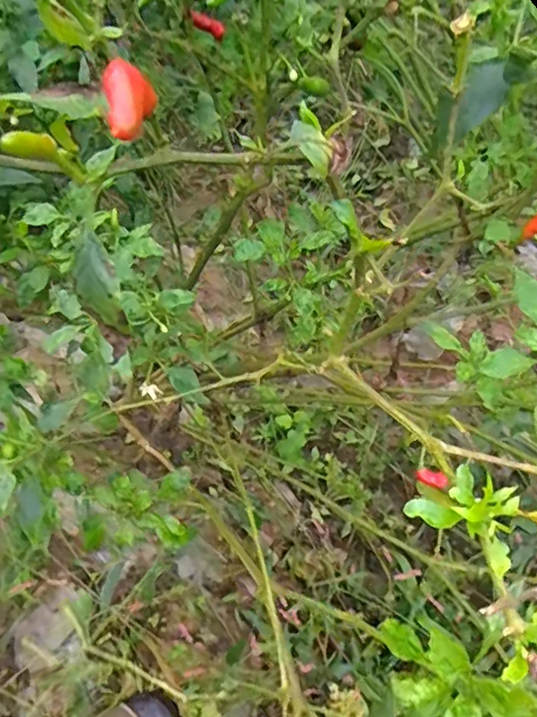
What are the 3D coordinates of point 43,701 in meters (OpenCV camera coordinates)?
(-0.261, 0.398, 0.689)

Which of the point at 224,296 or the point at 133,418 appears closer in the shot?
the point at 133,418

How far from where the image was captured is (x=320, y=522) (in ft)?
3.041

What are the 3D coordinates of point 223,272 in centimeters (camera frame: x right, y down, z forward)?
(-9.3, -17.8, 117.8)

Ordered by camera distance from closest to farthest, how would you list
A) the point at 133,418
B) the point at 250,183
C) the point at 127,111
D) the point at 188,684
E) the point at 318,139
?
the point at 127,111 → the point at 318,139 → the point at 250,183 → the point at 188,684 → the point at 133,418

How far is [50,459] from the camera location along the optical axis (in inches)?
15.40

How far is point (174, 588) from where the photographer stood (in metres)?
0.721

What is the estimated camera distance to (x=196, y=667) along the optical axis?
665mm

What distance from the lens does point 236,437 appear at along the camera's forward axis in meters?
0.975

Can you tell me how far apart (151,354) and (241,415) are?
52.1 cm

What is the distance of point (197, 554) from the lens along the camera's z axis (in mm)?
761

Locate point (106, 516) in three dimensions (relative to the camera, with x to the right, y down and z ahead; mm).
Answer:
(-131, 128, 474)

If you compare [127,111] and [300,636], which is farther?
[300,636]

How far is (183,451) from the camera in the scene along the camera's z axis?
2.863ft

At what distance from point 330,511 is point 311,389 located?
0.203m

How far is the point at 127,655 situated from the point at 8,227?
54.3 centimetres

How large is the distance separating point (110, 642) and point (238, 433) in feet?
1.222

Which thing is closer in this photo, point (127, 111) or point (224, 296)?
point (127, 111)

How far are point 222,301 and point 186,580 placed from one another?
60.8 centimetres

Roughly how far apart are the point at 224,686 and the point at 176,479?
0.318m

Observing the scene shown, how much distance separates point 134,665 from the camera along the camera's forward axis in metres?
0.705

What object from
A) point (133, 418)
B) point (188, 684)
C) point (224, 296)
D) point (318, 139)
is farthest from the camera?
point (224, 296)

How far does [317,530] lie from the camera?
915 millimetres
